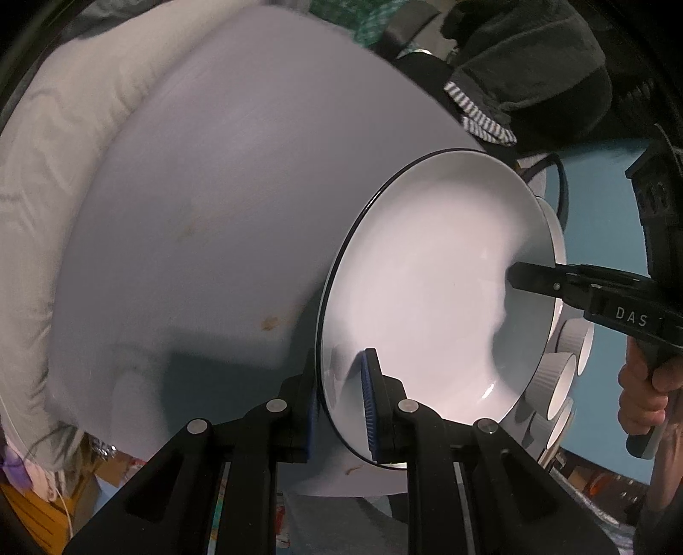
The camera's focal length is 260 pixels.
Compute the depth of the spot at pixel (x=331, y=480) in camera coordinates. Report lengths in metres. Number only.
0.189
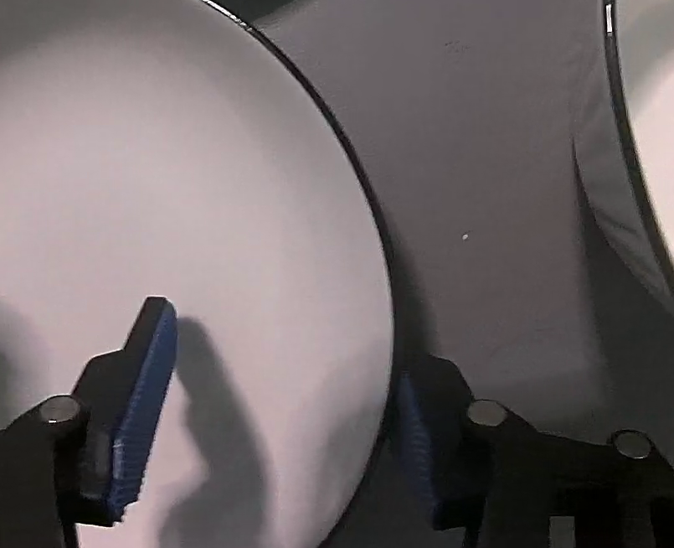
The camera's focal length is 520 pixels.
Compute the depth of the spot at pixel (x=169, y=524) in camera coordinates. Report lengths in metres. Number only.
0.129
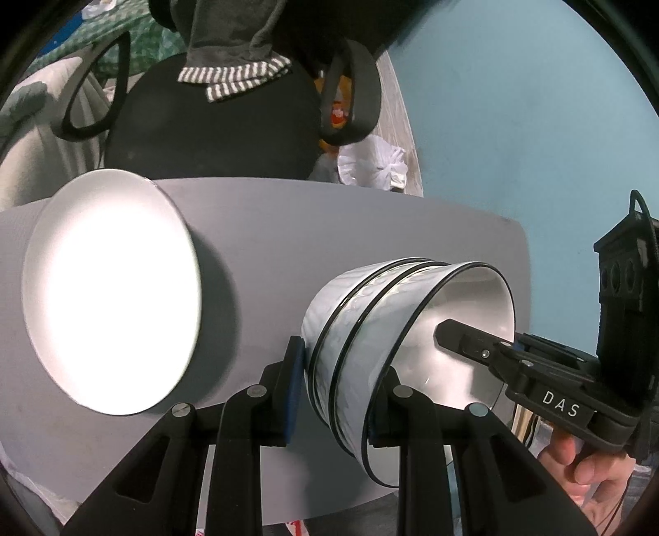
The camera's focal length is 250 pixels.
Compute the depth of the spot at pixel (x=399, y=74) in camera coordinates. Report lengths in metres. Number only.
0.610
